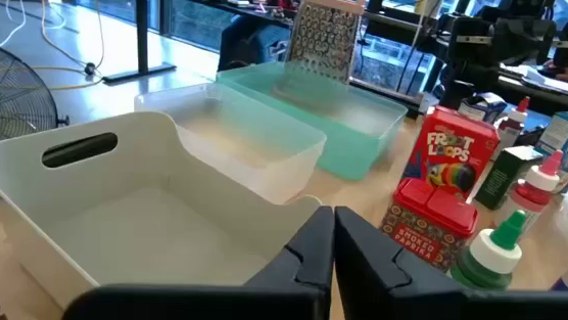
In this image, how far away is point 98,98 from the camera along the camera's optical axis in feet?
7.95

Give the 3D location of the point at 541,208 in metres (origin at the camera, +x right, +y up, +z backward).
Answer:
(0.271, -0.050, -0.330)

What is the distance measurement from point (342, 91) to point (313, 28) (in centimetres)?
12.9

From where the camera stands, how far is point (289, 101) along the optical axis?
61.3 cm

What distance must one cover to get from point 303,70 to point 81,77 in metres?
2.66

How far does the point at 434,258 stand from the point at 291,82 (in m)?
0.42

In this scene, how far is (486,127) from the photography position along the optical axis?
1.067 feet

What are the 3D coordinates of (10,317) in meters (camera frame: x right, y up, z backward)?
(-0.166, -0.096, -0.207)

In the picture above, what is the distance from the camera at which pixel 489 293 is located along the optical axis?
0.03 metres

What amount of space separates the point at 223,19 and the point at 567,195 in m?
3.60

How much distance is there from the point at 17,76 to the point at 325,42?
4.561 ft

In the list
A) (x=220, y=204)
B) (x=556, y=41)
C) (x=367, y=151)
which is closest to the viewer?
(x=220, y=204)

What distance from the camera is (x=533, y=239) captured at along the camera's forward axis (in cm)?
38.5

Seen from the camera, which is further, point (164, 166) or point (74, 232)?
point (164, 166)

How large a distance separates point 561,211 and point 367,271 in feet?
1.85

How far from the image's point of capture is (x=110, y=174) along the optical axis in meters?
0.30

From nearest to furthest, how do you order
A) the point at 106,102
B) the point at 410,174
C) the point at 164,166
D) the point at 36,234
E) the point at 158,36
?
1. the point at 36,234
2. the point at 164,166
3. the point at 410,174
4. the point at 106,102
5. the point at 158,36

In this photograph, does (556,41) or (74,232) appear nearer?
(74,232)

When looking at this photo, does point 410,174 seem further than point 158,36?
No

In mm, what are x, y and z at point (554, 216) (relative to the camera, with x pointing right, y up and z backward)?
(384, -80, -446)

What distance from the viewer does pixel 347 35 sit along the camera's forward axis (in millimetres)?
582

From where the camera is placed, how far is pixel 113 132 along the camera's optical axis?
291 millimetres

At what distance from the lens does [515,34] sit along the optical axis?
0.44 meters
